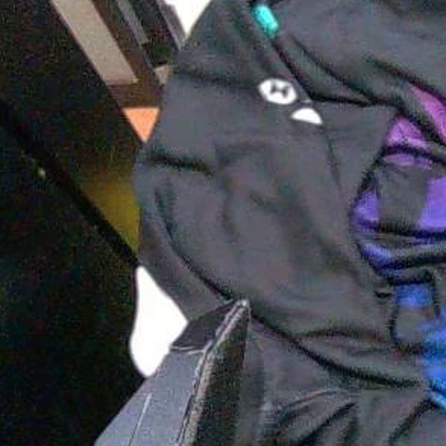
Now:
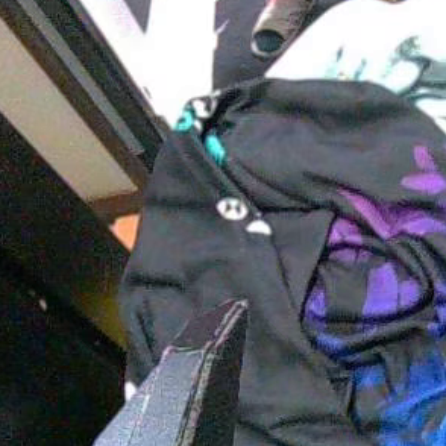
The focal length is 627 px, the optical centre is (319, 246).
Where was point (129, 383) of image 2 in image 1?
[142, 267]
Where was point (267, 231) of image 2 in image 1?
[317, 121]
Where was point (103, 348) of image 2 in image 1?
[103, 232]
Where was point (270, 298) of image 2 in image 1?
[315, 195]
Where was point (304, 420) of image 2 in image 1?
[341, 333]
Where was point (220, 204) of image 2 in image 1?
[265, 84]
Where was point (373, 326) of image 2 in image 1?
[428, 242]
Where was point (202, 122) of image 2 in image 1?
out of view
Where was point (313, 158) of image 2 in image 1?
[381, 45]
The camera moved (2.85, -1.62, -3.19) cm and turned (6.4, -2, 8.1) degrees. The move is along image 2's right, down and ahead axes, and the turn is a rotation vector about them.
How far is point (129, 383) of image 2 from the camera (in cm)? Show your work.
Same point in image 1: (142, 267)
Lens distortion: small
Without the rotation = (142, 267) rotated by (-6.4, 2, -8.1) degrees = (173, 360)
Disparity in x = 173 - 129 = 44 px
Pixels from centre = 173 - 319 = -146 px
Depth = (focal length · move right - pixels from centre · move ahead) / disparity = (627 · 2.85 - (-146) · (-3.19)) / 44 = (1786.95 - 465.74) / 44 = 1321.21 / 44 = 30.0 cm
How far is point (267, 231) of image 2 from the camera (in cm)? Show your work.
Same point in image 1: (317, 121)
Lens distortion: small
Without the rotation = (317, 121) rotated by (-6.4, 2, -8.1) degrees = (326, 192)
Disparity in x = 326 - 267 = 59 px
Pixels from centre = 326 - 319 = 7 px
Depth = (focal length · move right - pixels from centre · move ahead) / disparity = (627 · 2.85 - 7 · (-3.19)) / 59 = (1786.95 - (-22.33)) / 59 = 1809.28 / 59 = 30.7 cm
